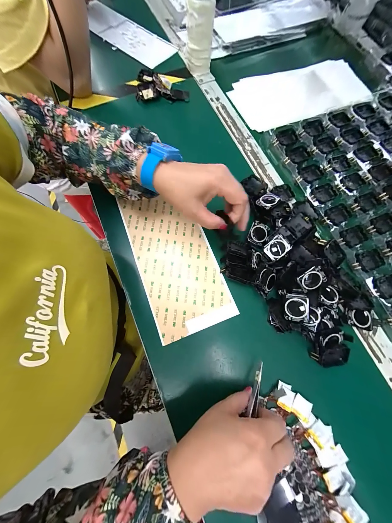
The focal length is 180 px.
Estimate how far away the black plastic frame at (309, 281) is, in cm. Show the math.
Opposite edges: (300, 287), (324, 272)
Actual span ≈ 4.1 cm
Span in the image = √((324 − 300)² + (287 − 272)²) = 28 px
Distance = focal length × actual span / span in the image = 180 × 4.1 / 28 = 26.4 cm
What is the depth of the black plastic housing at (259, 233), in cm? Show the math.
Opposite edges: (263, 223), (253, 244)
Actual span ≈ 3.9 cm
Span in the image = √((263 − 253)² + (244 − 223)²) = 23 px
Distance = focal length × actual span / span in the image = 180 × 3.9 / 23 = 30.5 cm
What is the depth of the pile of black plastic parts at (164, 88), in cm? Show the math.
Opposite edges: (136, 93), (189, 94)
Actual span ≈ 11.8 cm
Span in the image = √((189 − 136)² + (94 − 93)²) = 53 px
Distance = focal length × actual span / span in the image = 180 × 11.8 / 53 = 40.1 cm
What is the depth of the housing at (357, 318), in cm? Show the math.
Opposite edges: (347, 319), (373, 319)
Actual span ≈ 3.9 cm
Span in the image = 373 − 347 = 26 px
Distance = focal length × actual span / span in the image = 180 × 3.9 / 26 = 27.0 cm
